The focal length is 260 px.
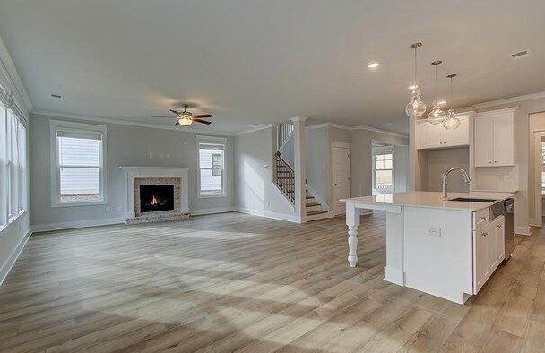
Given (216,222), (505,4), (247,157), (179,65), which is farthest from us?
(247,157)

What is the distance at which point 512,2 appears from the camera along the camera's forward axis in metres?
2.29

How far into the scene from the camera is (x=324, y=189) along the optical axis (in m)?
7.63

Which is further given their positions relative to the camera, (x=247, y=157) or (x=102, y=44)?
(x=247, y=157)

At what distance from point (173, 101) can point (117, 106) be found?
1333 millimetres

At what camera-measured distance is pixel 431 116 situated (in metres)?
3.66

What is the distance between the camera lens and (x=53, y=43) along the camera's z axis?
2972mm

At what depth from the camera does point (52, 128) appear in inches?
239

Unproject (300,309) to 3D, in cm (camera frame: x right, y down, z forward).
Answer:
(25, 120, 237)

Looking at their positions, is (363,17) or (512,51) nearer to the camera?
(363,17)

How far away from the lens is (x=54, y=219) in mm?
6084

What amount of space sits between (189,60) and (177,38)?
559 mm

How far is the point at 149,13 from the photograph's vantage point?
243 cm

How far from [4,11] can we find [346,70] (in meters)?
3.68

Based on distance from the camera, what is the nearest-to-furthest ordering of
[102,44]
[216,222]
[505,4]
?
[505,4] < [102,44] < [216,222]

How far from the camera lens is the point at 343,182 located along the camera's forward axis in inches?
314

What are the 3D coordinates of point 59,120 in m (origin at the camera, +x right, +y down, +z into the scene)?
(-4.93, -1.30, 6.16)

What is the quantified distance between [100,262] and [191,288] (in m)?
1.84

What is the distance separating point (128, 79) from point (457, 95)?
567 centimetres

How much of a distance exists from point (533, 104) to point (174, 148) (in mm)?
8362

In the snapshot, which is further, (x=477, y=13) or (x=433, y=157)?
(x=433, y=157)

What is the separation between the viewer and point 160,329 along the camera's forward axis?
2094 mm

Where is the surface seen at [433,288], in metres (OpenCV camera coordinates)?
(1.62, 1.13, 2.65)
